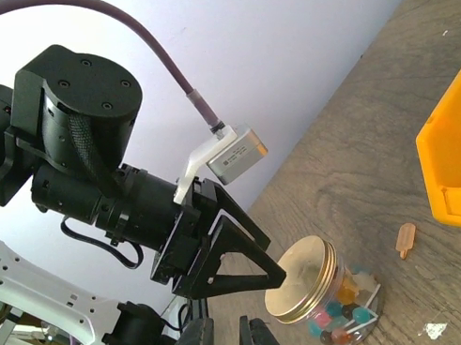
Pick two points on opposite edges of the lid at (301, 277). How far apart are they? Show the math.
True size ≈ 7.8 cm
Edges: (275, 317), (325, 242)
Size in pixels = √((325 − 275)² + (317 − 242)²) = 90 px
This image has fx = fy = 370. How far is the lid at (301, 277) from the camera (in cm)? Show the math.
Depth = focal length × true size ÷ size in pixels = 370 × 7.8 ÷ 90 = 32.1 cm
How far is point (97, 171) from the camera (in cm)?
24.1
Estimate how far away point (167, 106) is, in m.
0.728
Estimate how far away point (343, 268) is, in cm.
30.9
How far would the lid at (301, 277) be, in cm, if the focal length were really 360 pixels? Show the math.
Depth = focal length × true size ÷ size in pixels = 360 × 7.8 ÷ 90 = 31.2 cm
